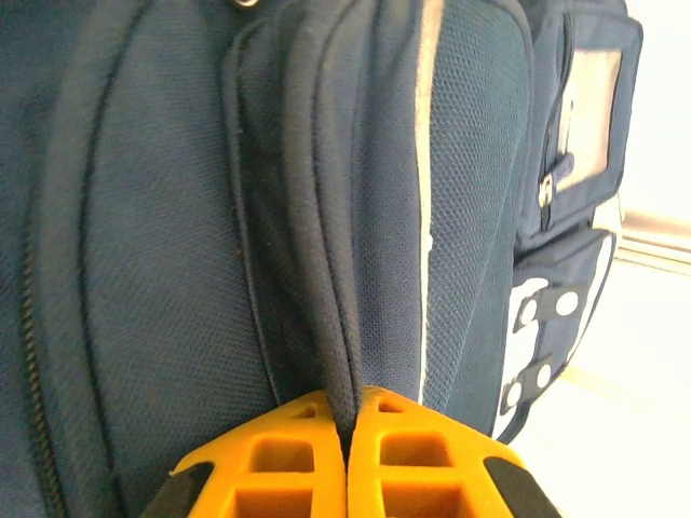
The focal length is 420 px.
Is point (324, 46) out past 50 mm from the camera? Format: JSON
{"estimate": true}
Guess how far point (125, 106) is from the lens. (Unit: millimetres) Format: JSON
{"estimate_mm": 72}
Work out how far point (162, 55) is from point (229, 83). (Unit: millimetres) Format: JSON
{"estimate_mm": 13}
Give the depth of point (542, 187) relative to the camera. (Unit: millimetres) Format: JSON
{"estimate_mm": 230}
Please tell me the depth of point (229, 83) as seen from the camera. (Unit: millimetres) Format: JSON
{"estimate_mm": 78}
